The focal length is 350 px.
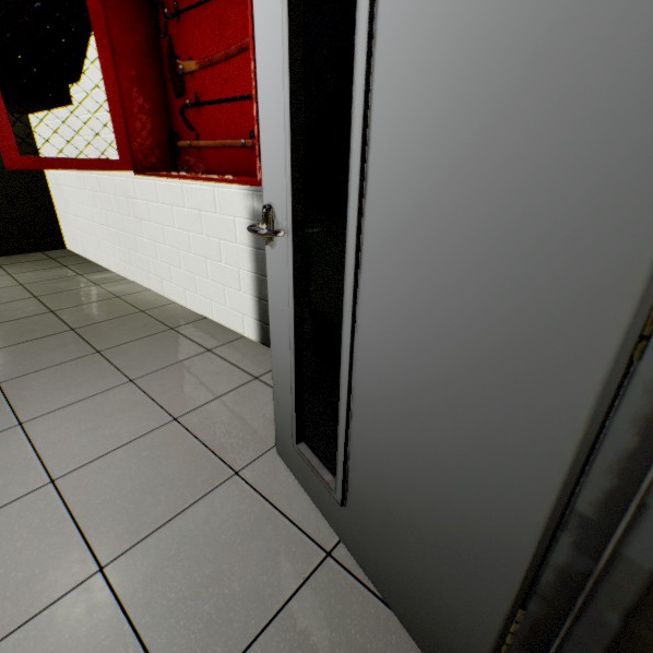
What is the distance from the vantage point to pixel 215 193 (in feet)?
7.54

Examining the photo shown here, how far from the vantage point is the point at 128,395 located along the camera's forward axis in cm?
190

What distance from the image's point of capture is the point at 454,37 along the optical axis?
488mm

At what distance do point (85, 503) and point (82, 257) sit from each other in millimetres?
4228

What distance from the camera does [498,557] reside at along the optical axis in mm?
623

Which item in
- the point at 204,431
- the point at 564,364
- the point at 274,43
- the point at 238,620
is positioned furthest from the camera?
the point at 204,431

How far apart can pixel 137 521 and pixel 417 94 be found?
1.50 metres

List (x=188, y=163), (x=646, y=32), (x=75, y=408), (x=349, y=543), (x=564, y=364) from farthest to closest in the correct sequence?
(x=188, y=163) → (x=75, y=408) → (x=349, y=543) → (x=564, y=364) → (x=646, y=32)

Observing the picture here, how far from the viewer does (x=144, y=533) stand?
1.20 meters

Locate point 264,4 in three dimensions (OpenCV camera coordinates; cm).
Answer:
(-15, -79, 86)

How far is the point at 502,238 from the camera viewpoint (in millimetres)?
492

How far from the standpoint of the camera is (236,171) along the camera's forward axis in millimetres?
2080

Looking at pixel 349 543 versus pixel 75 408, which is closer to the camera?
pixel 349 543

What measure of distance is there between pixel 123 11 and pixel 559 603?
3.12m

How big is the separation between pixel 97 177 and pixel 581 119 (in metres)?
4.19

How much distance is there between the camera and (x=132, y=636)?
0.94 metres

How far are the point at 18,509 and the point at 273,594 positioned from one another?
99 cm

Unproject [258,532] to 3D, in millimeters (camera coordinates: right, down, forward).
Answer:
(-234, 710, 1209)

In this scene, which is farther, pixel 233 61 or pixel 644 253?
pixel 233 61

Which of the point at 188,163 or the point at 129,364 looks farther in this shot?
the point at 188,163

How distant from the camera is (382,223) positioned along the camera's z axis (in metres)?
0.68

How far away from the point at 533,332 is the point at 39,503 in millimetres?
1694

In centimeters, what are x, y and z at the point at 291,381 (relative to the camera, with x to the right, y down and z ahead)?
(-12, 19, 120)
